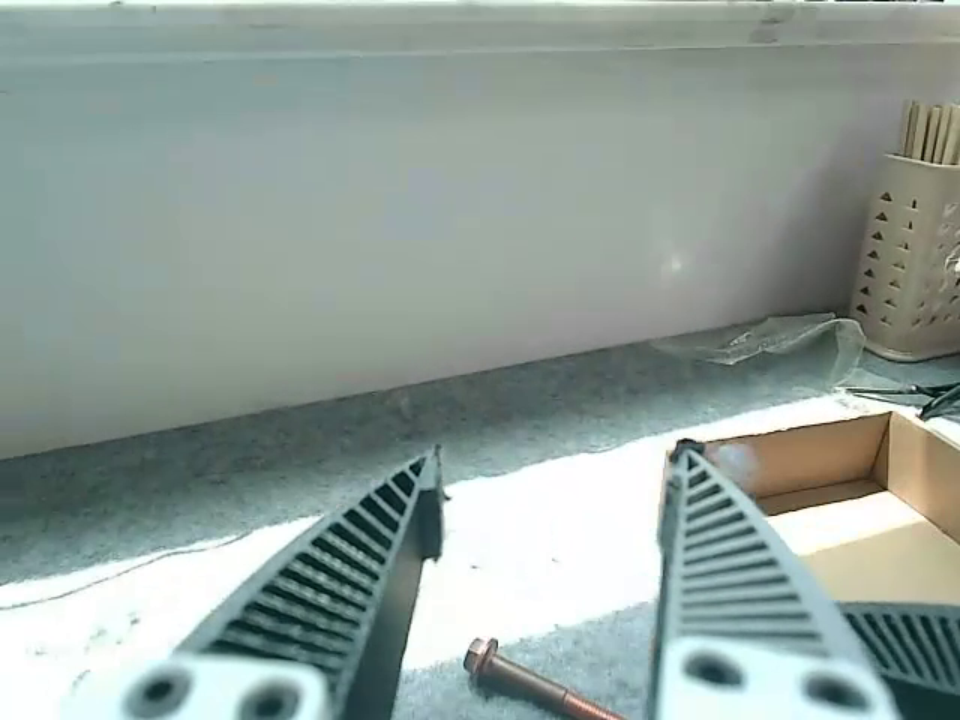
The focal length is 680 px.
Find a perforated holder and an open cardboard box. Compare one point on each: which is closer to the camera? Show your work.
Perforated holder: at (914, 255), depth ≈ 54.7 cm
Open cardboard box: at (794, 456), depth ≈ 39.3 cm
Comparison: 39.3 < 54.7
Closer: open cardboard box
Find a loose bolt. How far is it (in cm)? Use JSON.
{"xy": [533, 686], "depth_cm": 28.7}
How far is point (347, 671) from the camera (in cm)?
8.1
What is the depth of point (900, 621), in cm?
13.9
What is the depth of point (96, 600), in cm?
34.4
